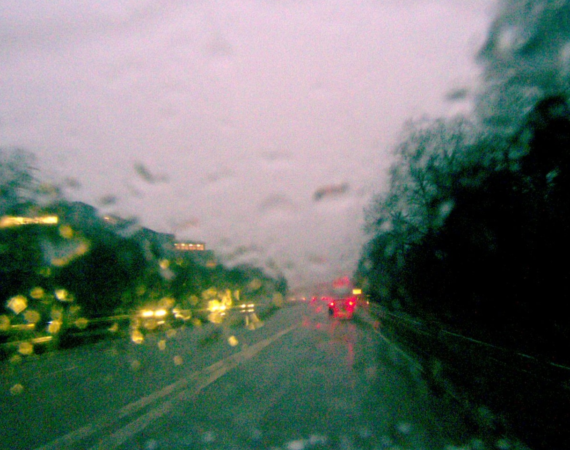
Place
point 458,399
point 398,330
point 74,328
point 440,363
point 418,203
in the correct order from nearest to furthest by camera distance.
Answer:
point 458,399
point 440,363
point 398,330
point 74,328
point 418,203

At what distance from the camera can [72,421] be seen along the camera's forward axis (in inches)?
224

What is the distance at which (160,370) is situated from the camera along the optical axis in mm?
9782

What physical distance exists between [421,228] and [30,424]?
42836 millimetres

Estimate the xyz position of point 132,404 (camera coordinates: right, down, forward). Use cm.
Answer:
(-213, 254, 636)

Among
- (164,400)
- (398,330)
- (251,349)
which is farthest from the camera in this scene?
(398,330)

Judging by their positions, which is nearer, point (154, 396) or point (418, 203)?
point (154, 396)

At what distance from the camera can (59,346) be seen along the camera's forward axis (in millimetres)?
17265

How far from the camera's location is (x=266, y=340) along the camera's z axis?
15462mm

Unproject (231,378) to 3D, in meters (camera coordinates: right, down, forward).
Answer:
(-0.98, 2.86, 8.30)

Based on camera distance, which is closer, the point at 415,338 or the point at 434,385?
the point at 434,385

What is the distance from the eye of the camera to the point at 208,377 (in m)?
8.45

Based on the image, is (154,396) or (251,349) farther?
(251,349)

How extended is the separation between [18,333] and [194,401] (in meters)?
12.3

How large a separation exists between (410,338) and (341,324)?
12386 millimetres

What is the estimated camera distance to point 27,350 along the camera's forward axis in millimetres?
15964

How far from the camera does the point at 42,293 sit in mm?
44709

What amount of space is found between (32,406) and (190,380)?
2.48 metres

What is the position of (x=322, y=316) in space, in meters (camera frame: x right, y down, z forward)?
(2.34, 5.55, 26.82)

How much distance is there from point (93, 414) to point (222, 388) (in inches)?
85.0

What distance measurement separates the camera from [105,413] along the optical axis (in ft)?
19.3

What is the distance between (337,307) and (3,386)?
65.2 ft

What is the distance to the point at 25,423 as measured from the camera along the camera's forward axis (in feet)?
19.3
